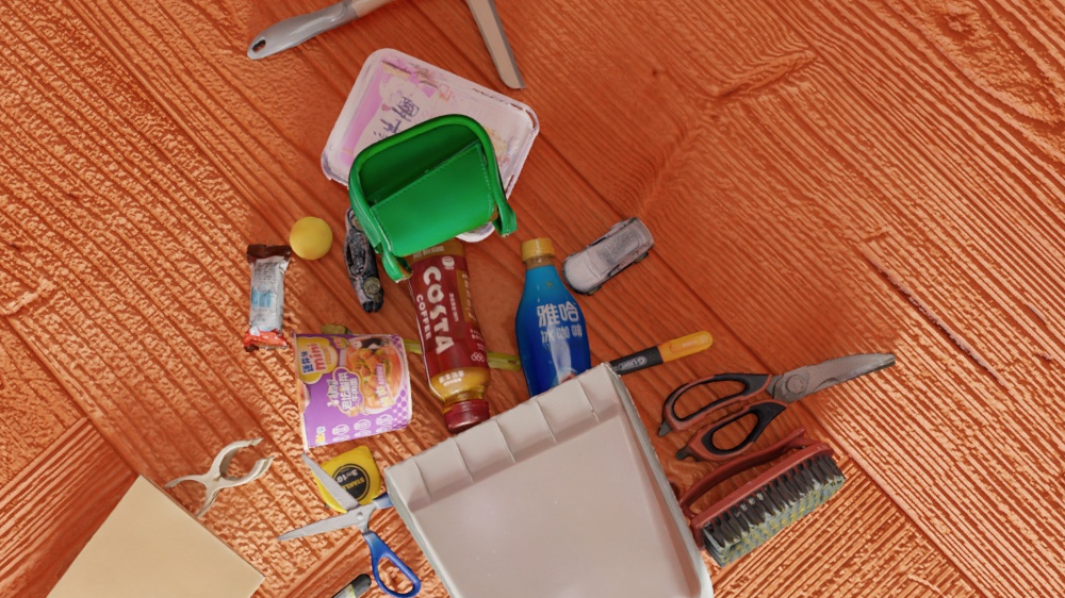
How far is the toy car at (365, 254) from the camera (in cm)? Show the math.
Opposite edges: (348, 208), (373, 312)
Physical size across the line of sight ~ 10.0 cm
Apparent size = sqrt((373 - 348)**2 + (312 - 208)**2) = 107 px
Focal length ~ 980 px
Distance = focal length * physical size / apparent size = 980 * 10.0 / 107 = 91.6 cm
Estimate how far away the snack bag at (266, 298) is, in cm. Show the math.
Opposite edges: (270, 245), (265, 348)
Physical size across the line of sight ~ 9.7 cm
Apparent size = sqrt((270 - 265)**2 + (348 - 245)**2) = 103 px
Distance = focal length * physical size / apparent size = 980 * 9.7 / 103 = 92.3 cm
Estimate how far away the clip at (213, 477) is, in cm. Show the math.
Opposite edges: (197, 510), (275, 457)
Physical size across the line of sight ~ 8.6 cm
Apparent size = sqrt((275 - 197)**2 + (510 - 457)**2) = 94 px
Distance = focal length * physical size / apparent size = 980 * 8.6 / 94 = 89.7 cm
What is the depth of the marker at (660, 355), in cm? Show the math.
Opposite edges: (612, 370), (711, 337)
Physical size across the line of sight ~ 9.6 cm
Apparent size = sqrt((711 - 612)**2 + (370 - 337)**2) = 104 px
Distance = focal length * physical size / apparent size = 980 * 9.6 / 104 = 90.5 cm
